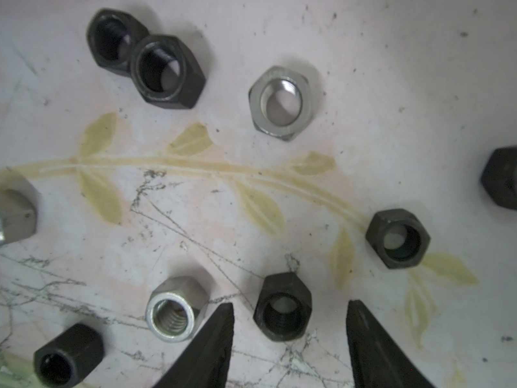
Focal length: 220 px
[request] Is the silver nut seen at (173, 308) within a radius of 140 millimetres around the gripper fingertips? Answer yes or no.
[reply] yes
